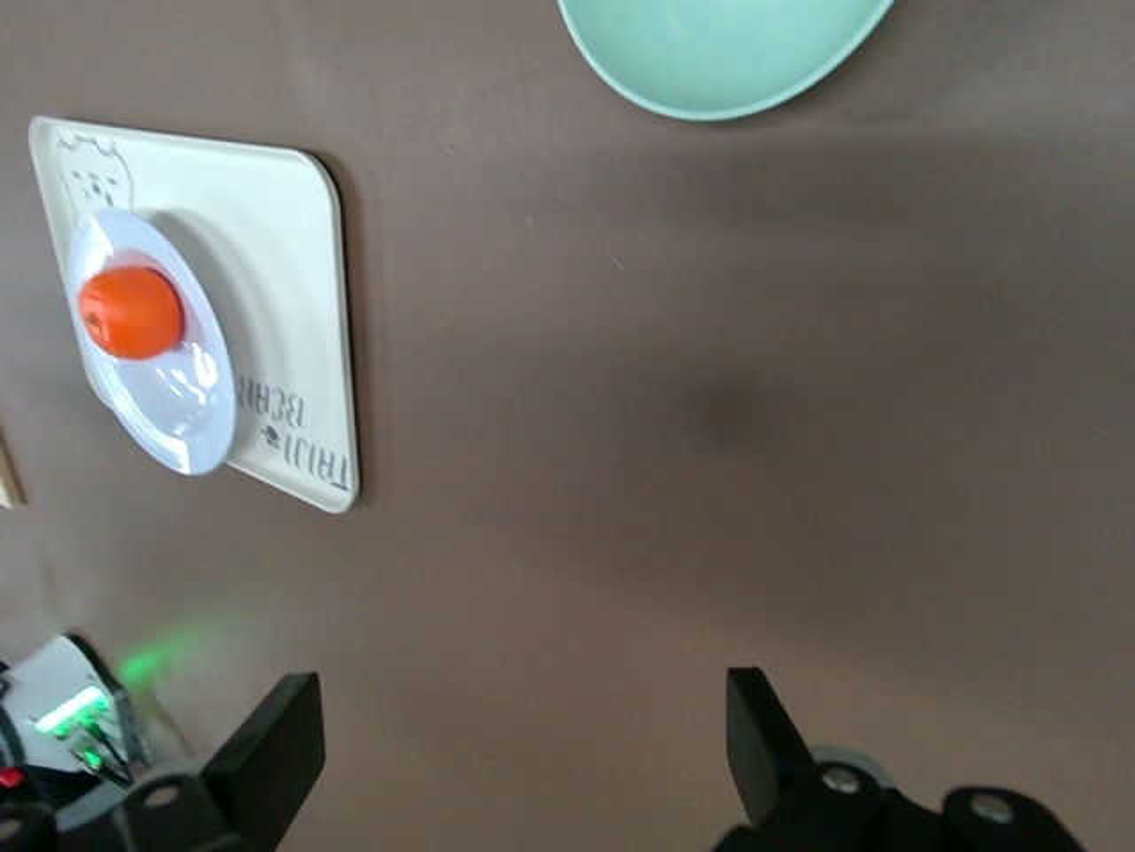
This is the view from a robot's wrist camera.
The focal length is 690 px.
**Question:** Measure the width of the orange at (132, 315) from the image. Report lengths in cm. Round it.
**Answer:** A gripper closing on the orange at (132, 315) needs an opening of about 7 cm.

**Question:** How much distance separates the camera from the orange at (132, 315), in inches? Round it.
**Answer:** Along the camera's viewing axis, the orange at (132, 315) is 21 in out.

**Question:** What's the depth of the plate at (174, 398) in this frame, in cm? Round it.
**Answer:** In camera coordinates, the plate at (174, 398) has a depth of 60 cm.

